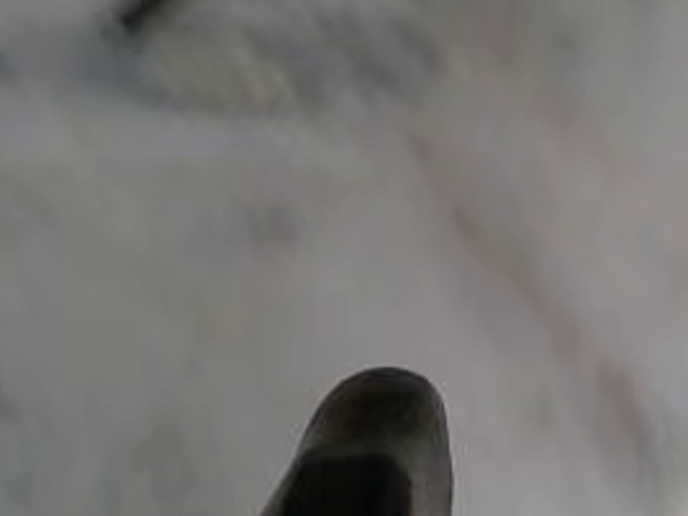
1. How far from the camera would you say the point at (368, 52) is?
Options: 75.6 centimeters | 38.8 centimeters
75.6 centimeters
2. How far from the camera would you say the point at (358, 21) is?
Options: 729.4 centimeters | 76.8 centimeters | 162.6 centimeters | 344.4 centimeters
76.8 centimeters
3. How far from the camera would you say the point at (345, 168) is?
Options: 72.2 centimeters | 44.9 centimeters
72.2 centimeters
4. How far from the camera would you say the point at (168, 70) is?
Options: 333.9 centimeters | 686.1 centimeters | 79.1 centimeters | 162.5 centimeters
79.1 centimeters
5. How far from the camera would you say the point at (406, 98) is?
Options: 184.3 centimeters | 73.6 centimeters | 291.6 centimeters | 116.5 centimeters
73.6 centimeters
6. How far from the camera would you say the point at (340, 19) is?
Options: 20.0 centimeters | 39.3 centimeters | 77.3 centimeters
77.3 centimeters
